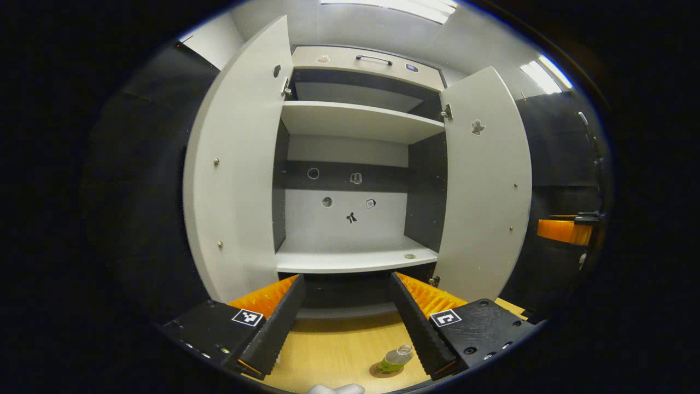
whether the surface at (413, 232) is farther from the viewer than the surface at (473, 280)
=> yes
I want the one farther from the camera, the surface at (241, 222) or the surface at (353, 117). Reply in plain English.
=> The surface at (353, 117), I'd say.
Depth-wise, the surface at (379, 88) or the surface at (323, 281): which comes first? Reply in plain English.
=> The surface at (379, 88), it seems.
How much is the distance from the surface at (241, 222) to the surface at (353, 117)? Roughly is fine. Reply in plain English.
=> About 388 millimeters, straight-line.
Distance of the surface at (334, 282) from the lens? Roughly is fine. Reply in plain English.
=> Around 609 millimeters.
